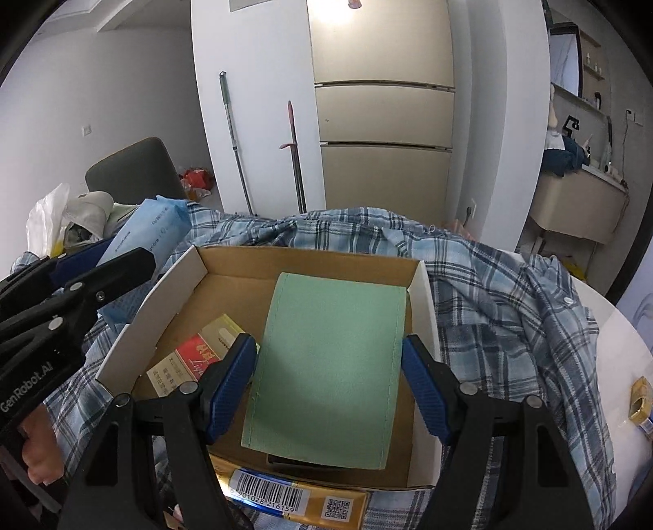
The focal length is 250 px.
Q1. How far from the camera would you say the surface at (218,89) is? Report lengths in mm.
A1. 1190

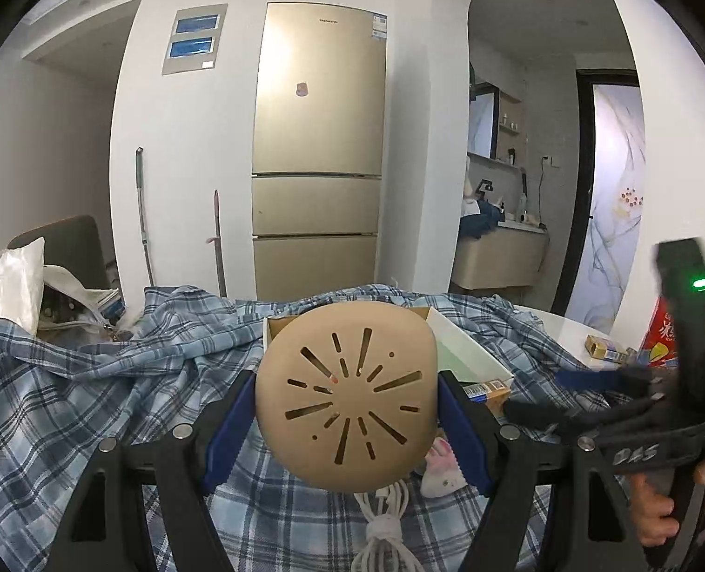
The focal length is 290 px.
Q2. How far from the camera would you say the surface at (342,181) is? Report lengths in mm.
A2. 1093

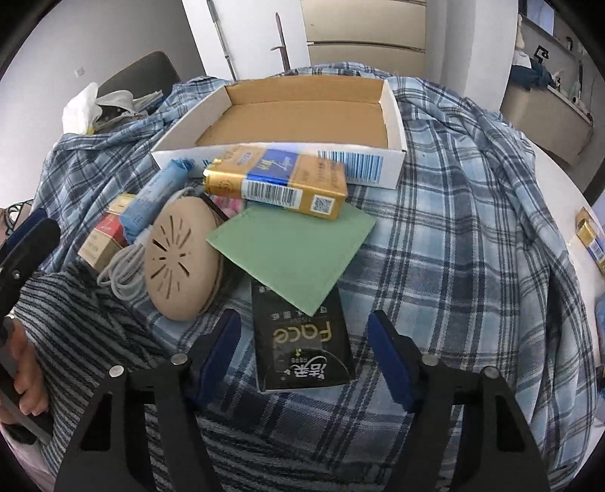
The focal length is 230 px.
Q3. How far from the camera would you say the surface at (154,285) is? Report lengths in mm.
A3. 137

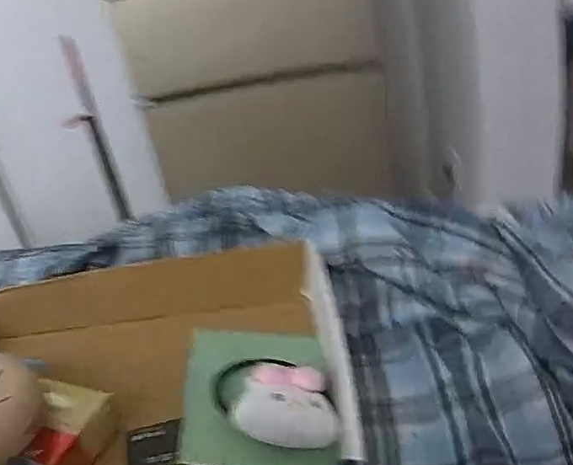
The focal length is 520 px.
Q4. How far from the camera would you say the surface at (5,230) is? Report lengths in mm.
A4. 1700

